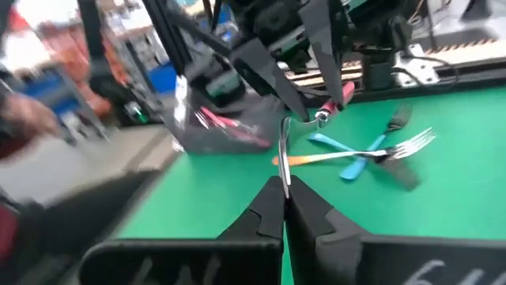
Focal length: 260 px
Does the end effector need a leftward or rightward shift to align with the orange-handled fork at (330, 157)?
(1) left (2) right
2
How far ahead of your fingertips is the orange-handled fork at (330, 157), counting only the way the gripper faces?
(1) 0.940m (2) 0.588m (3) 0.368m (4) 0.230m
4
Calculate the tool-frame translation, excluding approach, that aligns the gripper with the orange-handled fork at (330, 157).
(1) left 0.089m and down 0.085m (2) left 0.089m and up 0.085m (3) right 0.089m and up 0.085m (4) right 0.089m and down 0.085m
4
